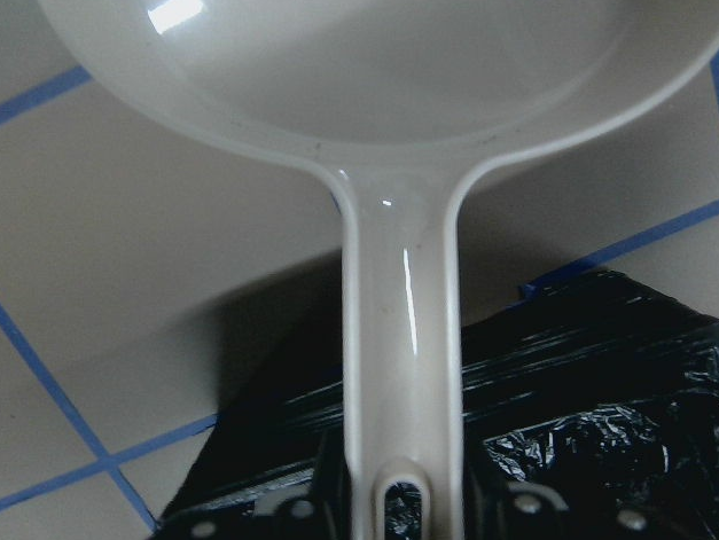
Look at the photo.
Prompt: Quick one: depth of pixel x=99, y=385?
A. 19.9 cm
B. 10.8 cm
C. 5.9 cm
D. 36.6 cm
Response: D

Prompt: If you stretched a string from pixel x=235, y=141 straight to pixel x=268, y=298, how long would it be?
A. 29.2 cm
B. 16.8 cm
C. 9.7 cm
Response: B

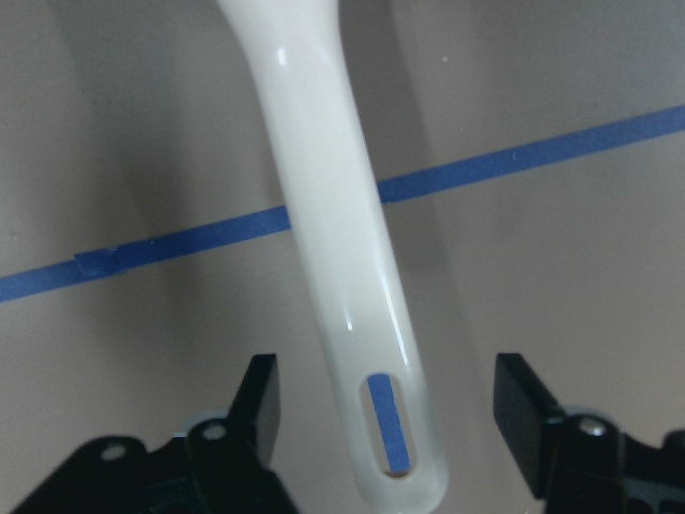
Prompt: Quick one: depth of pixel x=275, y=425?
A. 13.0 cm
B. 2.1 cm
C. 7.1 cm
D. 3.9 cm
Response: A

Prompt: If you stretched a string from pixel x=275, y=425 straight to pixel x=400, y=443, how long would it be?
A. 27.4 cm
B. 41.0 cm
C. 12.2 cm
D. 18.3 cm
Response: C

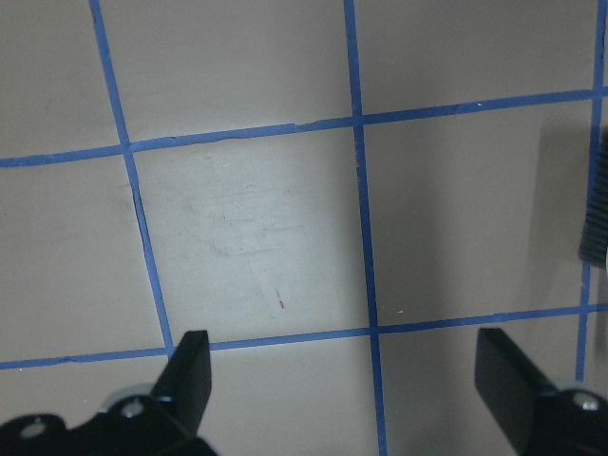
Prompt: Quick one: depth of pixel x=195, y=242?
A. 14.1 cm
B. 48.4 cm
C. 26.2 cm
D. 89.6 cm
Response: B

Prompt: If you stretched a string from pixel x=180, y=136 straight to pixel x=293, y=66, how long would it be?
A. 13.3 cm
B. 8.8 cm
Response: A

